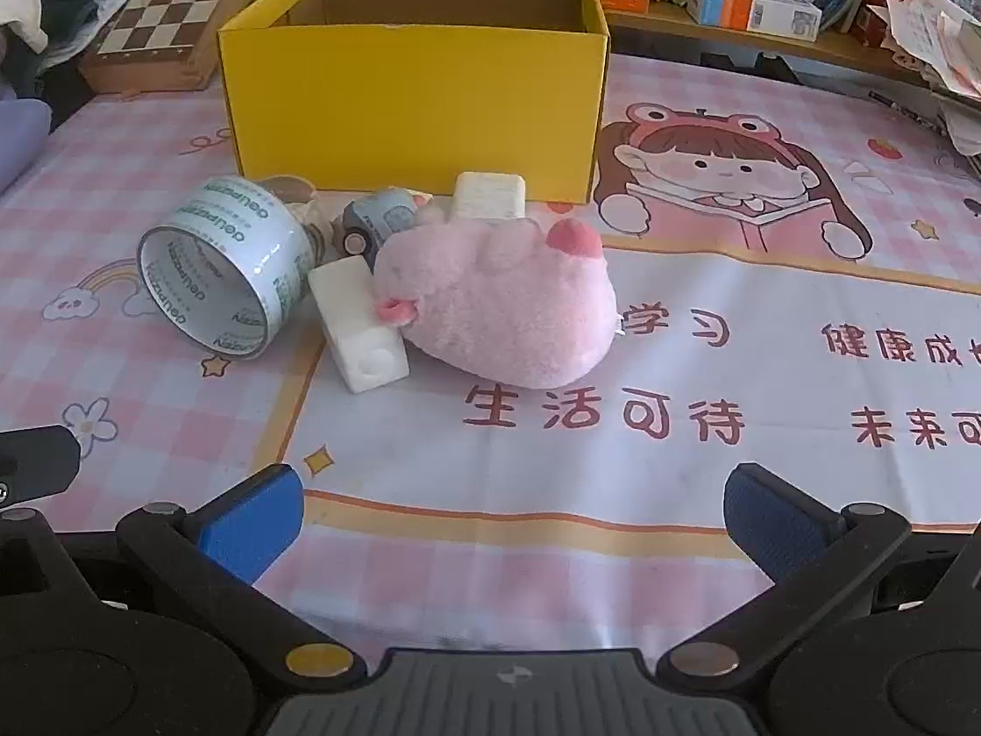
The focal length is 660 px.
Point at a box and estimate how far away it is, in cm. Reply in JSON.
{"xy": [373, 72], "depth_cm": 36.4}
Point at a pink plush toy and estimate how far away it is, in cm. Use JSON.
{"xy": [515, 305], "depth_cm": 26.4}
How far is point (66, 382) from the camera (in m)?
0.291
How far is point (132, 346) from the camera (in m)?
0.313
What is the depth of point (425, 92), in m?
0.372
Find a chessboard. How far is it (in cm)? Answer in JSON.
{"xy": [159, 44], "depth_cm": 52.0}
